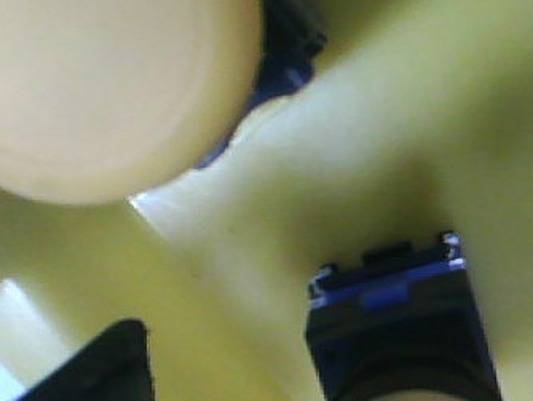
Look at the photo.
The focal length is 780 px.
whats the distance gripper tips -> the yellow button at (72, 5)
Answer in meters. 0.069
